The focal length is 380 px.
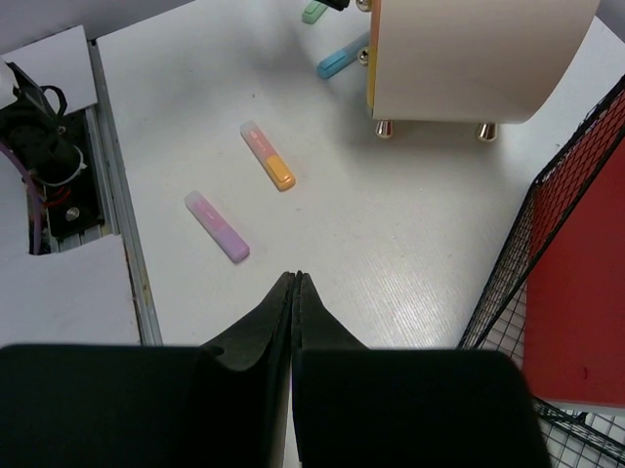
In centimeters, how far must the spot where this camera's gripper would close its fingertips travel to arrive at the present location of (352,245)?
30.9

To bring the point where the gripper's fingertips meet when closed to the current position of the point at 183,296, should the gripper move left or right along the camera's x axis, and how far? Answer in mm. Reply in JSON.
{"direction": "left", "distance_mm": 148}

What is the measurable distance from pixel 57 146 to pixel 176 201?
158 millimetres

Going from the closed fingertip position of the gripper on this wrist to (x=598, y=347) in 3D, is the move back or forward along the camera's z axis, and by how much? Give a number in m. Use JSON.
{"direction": "forward", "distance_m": 0.108}

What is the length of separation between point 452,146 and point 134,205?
425mm

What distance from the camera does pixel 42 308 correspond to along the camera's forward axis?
469 mm

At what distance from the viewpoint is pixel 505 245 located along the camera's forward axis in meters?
0.43

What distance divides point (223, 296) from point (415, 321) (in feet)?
0.72

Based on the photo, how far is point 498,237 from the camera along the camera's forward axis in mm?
436

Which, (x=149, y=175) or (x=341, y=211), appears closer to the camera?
(x=341, y=211)

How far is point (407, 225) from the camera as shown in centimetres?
45.4

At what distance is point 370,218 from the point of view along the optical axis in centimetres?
46.3

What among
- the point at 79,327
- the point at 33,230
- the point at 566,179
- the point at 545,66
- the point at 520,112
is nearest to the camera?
the point at 545,66

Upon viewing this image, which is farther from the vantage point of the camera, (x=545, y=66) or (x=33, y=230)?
(x=33, y=230)

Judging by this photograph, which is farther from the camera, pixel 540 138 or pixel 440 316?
pixel 540 138

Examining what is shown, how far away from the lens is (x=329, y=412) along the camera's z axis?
3.0cm

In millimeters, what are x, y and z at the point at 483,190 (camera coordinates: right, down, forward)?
(206, -59, 459)

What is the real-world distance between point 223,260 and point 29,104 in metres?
0.27

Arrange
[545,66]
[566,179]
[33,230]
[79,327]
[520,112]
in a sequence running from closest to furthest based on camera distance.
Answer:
[545,66] < [566,179] < [520,112] < [79,327] < [33,230]

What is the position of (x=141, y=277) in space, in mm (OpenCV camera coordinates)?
(-212, 47, 471)

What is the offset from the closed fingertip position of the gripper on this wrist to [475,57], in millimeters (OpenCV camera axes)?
(147, -175, 178)

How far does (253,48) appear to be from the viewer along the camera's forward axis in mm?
591

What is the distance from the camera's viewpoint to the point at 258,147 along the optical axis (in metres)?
0.51

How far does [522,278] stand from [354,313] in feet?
0.61

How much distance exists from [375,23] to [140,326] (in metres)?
0.40

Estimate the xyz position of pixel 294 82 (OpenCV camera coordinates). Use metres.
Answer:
(-0.027, -0.230, 0.556)

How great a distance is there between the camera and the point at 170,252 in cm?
47.9
